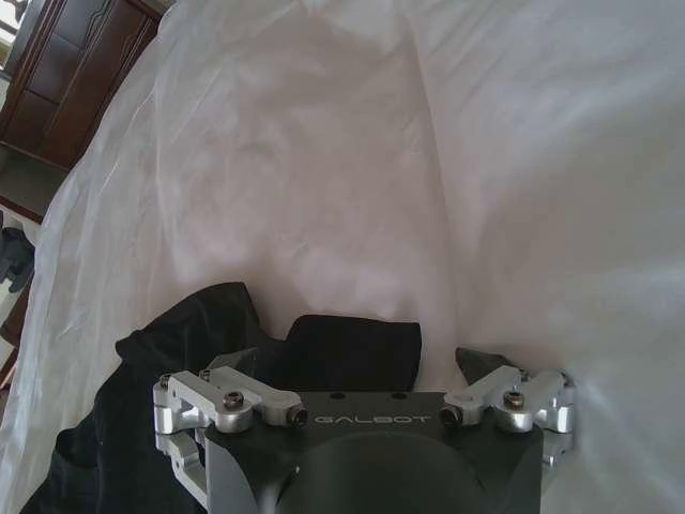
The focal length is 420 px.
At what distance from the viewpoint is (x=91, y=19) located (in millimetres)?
2177

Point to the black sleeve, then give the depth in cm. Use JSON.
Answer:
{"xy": [360, 347], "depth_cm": 22.7}

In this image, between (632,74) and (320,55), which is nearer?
(632,74)

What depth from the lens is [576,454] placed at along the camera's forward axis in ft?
0.451

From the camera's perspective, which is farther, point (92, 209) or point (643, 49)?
point (92, 209)

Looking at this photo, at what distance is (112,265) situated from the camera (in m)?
0.579

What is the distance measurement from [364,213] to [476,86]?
0.096 metres

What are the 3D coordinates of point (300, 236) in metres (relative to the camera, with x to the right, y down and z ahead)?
(-0.027, -0.018, 0.302)

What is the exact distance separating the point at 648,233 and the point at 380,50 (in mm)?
229

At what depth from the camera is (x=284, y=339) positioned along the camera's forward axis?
0.283 m

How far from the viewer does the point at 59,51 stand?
2.215 metres

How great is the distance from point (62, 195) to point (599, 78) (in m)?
1.314

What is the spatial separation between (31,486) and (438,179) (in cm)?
59.8

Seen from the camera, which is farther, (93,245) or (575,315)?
(93,245)

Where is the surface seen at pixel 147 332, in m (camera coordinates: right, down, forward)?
(-0.181, 0.068, 0.396)

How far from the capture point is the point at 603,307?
0.143 meters

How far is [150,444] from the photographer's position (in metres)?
0.357

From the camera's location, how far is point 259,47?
45.5 cm
